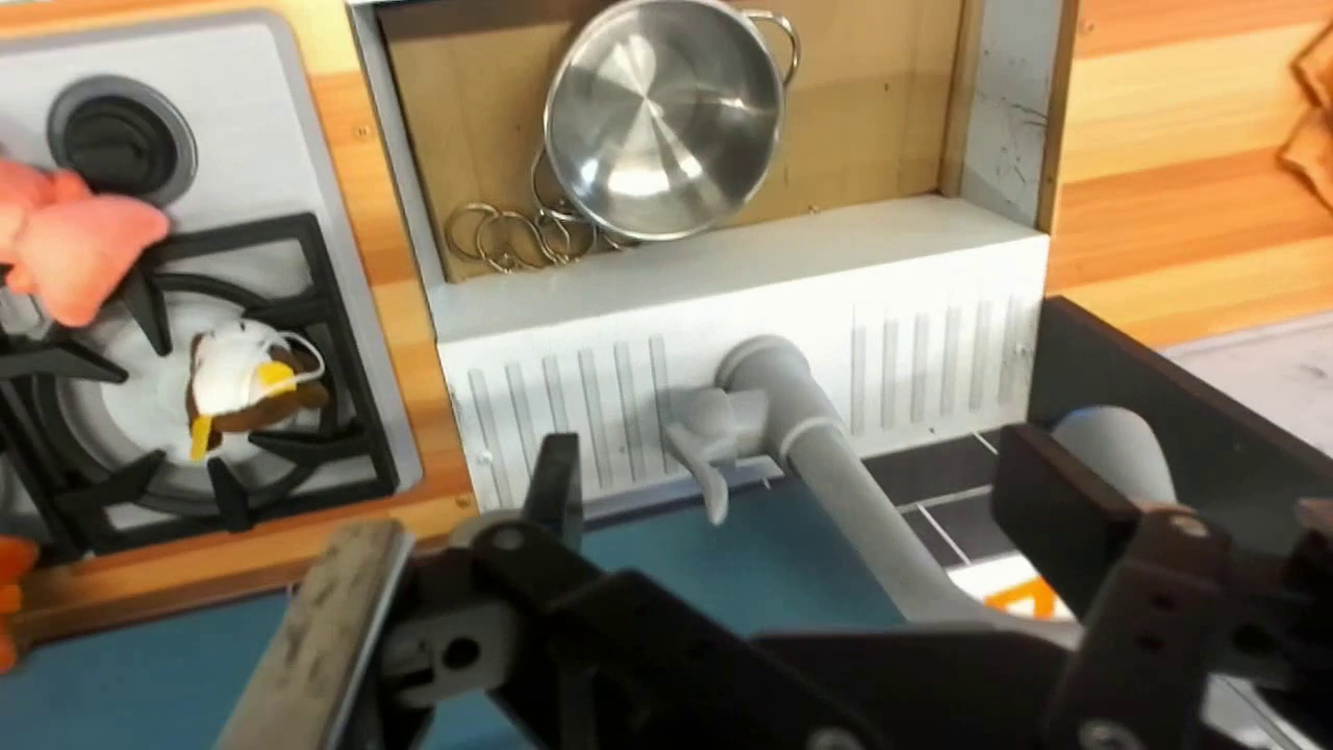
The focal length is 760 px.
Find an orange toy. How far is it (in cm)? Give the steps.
Position in the image: (76, 235)
Opposite edges: (40, 299), (87, 187)
Size in pixels = sqrt((87 - 40)**2 + (299 - 187)**2) = 121 px
Actual size ~ 4.4 cm
Depth = focal length * actual size / size in pixels = 760 * 4.4 / 121 = 27.6 cm
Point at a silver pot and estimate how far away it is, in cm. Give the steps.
Position in the image: (669, 90)
Opposite edges: (552, 85), (776, 145)
Size in pixels = sqrt((776 - 552)**2 + (145 - 85)**2) = 232 px
Actual size ~ 11.8 cm
Depth = focal length * actual size / size in pixels = 760 * 11.8 / 232 = 38.7 cm
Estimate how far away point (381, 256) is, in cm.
33.5
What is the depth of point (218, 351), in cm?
29.3
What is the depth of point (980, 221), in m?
0.430
